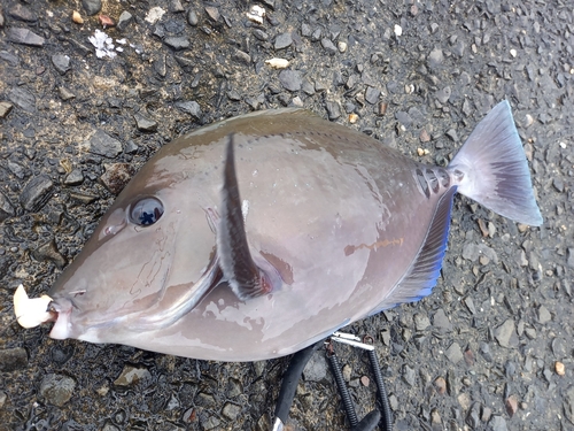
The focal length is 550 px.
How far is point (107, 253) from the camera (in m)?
0.336
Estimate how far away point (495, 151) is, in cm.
51.0
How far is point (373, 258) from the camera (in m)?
0.402
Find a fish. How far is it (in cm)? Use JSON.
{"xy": [276, 238], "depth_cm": 35.6}
